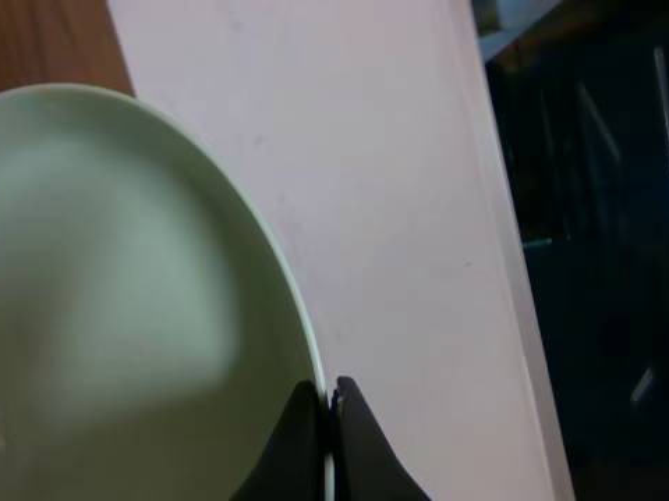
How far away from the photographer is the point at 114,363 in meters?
0.135

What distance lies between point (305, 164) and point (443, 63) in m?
0.169

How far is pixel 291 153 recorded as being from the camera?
483 millimetres

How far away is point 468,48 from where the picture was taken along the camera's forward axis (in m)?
0.440

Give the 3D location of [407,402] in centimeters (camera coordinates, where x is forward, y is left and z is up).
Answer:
(51.9, -8.3, -17.4)

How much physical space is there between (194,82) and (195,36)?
0.047 meters

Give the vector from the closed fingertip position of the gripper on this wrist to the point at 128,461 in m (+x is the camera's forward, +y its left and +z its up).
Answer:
(0.040, 0.058, -0.030)

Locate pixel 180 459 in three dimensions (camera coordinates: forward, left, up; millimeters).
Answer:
(131, 45, -62)

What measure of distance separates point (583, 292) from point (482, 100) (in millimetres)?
286

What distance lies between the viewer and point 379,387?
1.714ft

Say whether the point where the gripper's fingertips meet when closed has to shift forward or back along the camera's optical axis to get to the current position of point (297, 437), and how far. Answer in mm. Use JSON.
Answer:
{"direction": "back", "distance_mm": 27}

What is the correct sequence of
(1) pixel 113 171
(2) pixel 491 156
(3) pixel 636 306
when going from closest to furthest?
1. (1) pixel 113 171
2. (2) pixel 491 156
3. (3) pixel 636 306

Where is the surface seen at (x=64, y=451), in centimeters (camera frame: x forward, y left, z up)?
(13.8, 8.5, -6.4)

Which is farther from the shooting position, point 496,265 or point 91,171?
point 496,265

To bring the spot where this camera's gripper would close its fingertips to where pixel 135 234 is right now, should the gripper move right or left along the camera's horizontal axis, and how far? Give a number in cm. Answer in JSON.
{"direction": "left", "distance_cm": 5.4}

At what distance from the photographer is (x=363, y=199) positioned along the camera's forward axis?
0.479 m

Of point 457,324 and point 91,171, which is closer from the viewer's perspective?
point 91,171

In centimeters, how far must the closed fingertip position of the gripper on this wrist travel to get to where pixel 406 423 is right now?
46.9

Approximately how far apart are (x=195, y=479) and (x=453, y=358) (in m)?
0.409

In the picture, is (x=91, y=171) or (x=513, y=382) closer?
(x=91, y=171)

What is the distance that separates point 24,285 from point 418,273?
395mm

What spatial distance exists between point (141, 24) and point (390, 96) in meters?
0.288

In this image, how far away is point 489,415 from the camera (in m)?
0.505

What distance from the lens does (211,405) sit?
0.130 m

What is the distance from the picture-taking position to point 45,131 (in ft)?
0.411

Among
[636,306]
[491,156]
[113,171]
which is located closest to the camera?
[113,171]

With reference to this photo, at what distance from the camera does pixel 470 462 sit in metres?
0.520
